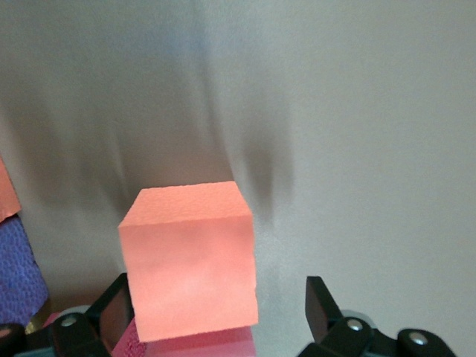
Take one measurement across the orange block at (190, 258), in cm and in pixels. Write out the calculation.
True size ≈ 5.2 cm
Edges: (127, 269), (254, 248)
Apparent size = sqrt((254 - 127)^2 + (269 - 248)^2) = 129 px
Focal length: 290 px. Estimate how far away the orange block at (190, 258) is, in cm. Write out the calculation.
Depth = focal length * true size / apparent size = 290 * 5.2 / 129 = 11.7 cm
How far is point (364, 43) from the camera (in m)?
0.173
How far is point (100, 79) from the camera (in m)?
0.159
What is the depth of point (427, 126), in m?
0.193
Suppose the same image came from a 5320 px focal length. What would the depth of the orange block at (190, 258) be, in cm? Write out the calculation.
Depth = focal length * true size / apparent size = 5320 * 5.2 / 129 = 214.4 cm
